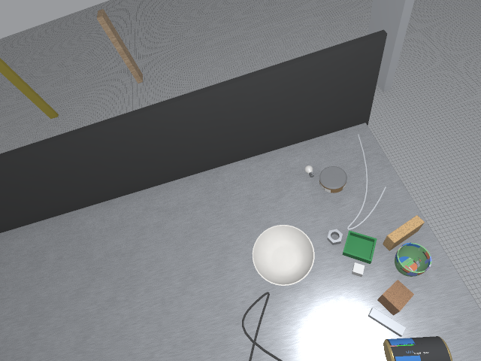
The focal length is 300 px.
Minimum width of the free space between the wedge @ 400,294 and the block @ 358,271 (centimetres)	6.3
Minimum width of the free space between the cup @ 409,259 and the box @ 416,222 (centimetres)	1.6
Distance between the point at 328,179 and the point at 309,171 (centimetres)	7.5
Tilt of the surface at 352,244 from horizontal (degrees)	0
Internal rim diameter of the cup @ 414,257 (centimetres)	7.0
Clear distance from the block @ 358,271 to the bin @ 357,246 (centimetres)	1.7
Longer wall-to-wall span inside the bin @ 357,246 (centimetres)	6.6
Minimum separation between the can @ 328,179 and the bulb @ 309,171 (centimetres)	1.9
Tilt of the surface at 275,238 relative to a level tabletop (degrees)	41
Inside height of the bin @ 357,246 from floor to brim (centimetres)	2.1
